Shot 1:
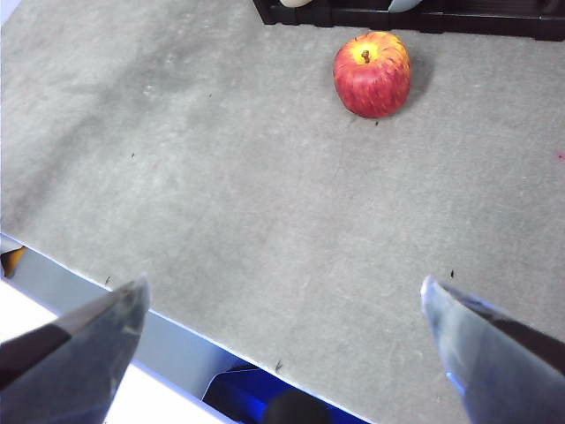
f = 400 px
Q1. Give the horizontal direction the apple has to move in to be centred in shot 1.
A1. left

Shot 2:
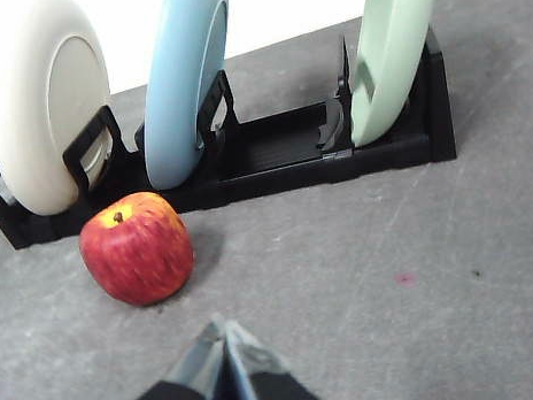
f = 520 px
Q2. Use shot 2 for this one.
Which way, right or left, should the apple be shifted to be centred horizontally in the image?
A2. right

